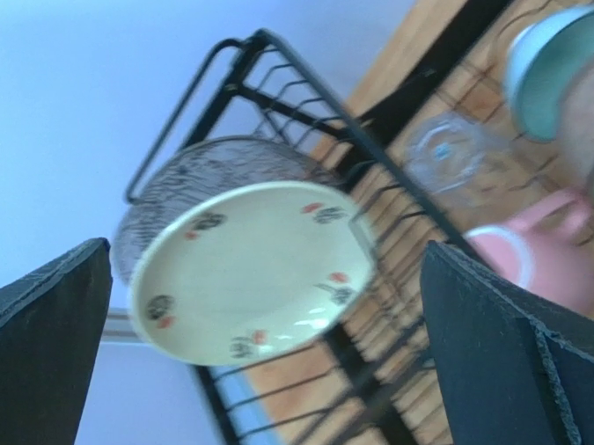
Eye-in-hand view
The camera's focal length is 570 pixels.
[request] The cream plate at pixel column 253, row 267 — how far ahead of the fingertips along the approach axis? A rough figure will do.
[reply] 0.11 meters
